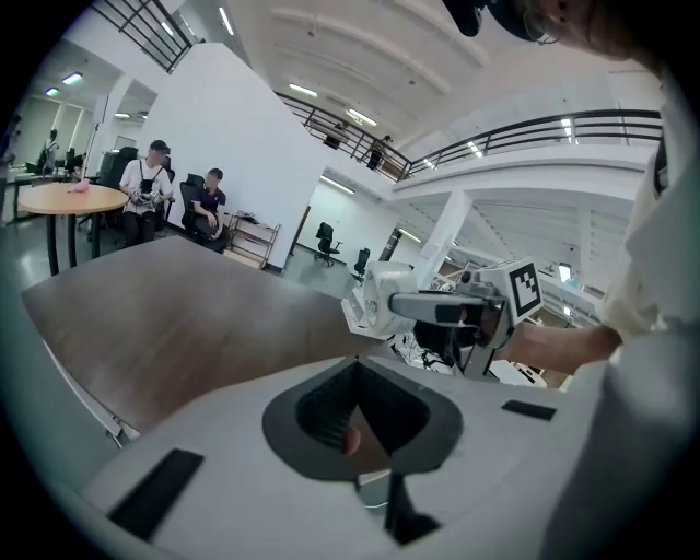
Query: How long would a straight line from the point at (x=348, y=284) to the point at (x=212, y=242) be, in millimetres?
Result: Estimated: 3249mm.
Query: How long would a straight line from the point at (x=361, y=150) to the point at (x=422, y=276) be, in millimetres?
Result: Estimated: 4212mm.
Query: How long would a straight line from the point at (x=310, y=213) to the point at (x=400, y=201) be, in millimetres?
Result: Estimated: 2838mm.
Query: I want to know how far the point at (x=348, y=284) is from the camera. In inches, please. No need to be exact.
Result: The depth is 176in.
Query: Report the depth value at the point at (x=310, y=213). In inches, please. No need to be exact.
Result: I'd estimate 200in.
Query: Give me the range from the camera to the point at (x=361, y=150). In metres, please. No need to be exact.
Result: The depth is 4.16m.
